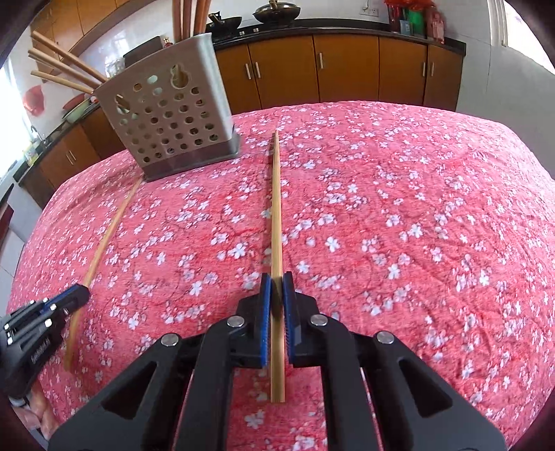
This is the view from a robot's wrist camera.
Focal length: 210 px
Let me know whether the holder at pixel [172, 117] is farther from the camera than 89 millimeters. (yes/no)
yes
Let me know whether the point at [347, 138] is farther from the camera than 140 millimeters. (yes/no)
yes
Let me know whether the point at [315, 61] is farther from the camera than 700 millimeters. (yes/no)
yes
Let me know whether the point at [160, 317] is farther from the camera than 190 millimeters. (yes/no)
no
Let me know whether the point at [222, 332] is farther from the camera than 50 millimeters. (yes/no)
yes
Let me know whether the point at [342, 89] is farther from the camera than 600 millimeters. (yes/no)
yes
